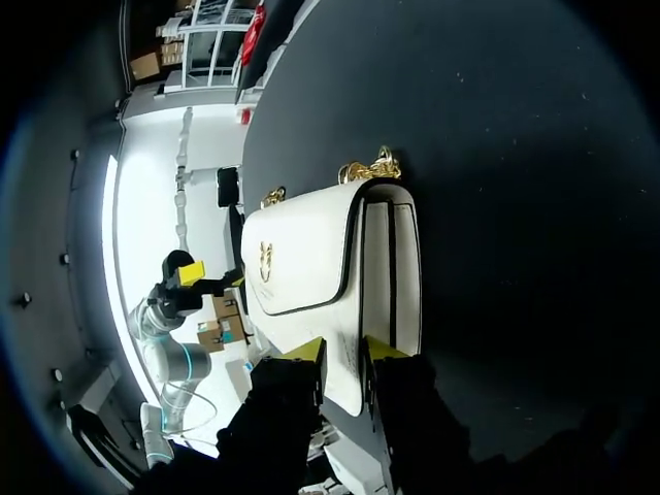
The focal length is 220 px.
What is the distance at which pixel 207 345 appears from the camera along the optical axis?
1988 millimetres

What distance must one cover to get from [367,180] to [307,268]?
62 mm

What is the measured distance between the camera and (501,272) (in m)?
0.08

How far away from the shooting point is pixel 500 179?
0.08m

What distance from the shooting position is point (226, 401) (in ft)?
7.41

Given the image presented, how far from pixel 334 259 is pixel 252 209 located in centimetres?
49.4

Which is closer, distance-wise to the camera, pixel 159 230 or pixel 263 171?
pixel 263 171

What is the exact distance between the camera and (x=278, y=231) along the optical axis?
0.16 m

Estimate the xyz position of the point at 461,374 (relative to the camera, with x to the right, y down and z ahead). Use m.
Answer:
(0.072, 0.072, 0.104)

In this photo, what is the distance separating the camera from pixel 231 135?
8.683 ft

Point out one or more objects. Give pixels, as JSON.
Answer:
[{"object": "gold chain", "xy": [372, 166]}]

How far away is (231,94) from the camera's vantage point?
8.089 ft

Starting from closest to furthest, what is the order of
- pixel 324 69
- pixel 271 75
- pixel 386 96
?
1. pixel 386 96
2. pixel 324 69
3. pixel 271 75

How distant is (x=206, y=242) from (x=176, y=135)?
1.75 m

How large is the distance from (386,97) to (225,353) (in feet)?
10.30

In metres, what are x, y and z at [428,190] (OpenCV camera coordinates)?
(0.048, -0.037, 0.112)

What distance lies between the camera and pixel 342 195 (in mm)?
109

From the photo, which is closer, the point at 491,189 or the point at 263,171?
the point at 491,189
